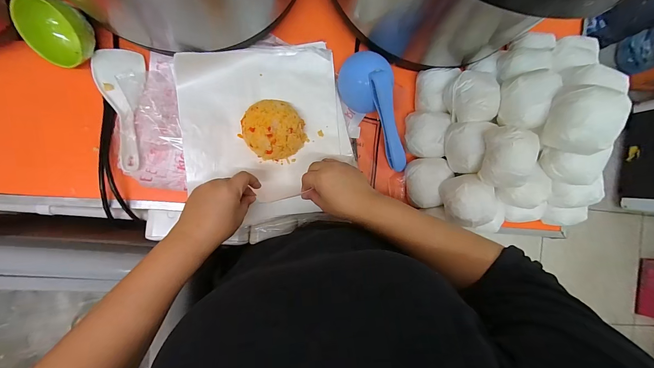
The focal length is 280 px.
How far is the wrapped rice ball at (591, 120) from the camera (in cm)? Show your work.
Edges: (545, 120), (627, 120)
Real size ≈ 10.8 cm
Apparent size = 627 − 545 = 82 px
Distance from the camera = focal length × real size / apparent size = 280 × 10.8 / 82 = 36.9 cm
